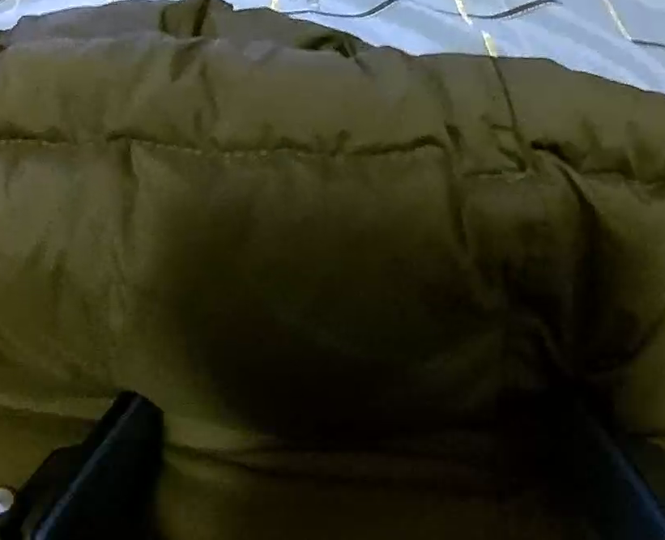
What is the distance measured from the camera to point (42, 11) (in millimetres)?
377

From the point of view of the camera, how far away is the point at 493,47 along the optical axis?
295mm

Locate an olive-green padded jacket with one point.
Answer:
(204, 211)

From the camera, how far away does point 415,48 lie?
29.8 cm

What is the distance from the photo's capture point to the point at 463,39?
30.1cm
